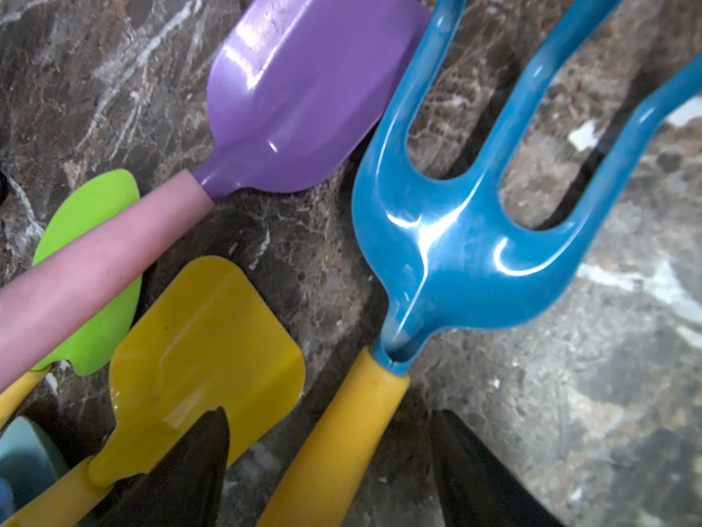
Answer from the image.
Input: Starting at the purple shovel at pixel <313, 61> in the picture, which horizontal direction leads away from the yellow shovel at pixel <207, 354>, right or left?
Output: right
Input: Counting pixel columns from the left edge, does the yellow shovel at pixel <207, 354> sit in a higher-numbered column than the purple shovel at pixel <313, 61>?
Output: no
